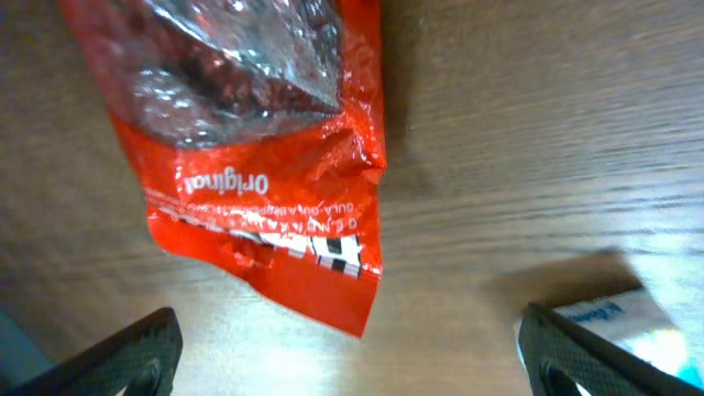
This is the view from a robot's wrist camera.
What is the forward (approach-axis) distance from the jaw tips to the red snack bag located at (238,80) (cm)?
3.9 centimetres

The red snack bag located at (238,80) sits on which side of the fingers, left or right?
Left

